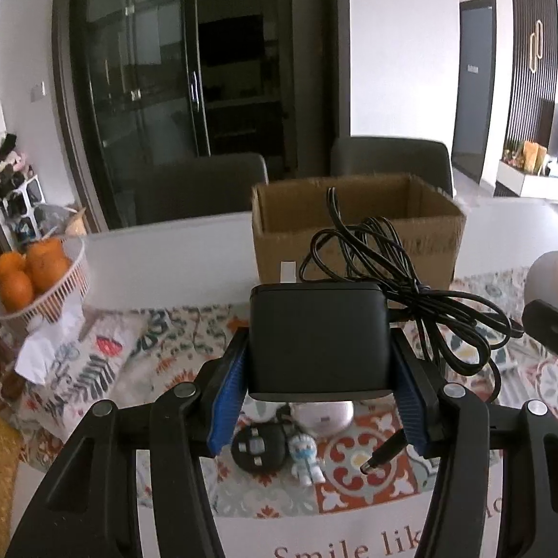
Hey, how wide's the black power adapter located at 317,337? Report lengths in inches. 2.0 inches
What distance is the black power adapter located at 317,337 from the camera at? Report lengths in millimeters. 101 millimeters
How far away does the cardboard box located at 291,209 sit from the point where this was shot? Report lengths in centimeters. 40.2 centimeters
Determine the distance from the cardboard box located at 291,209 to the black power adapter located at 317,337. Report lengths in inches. 12.5 inches
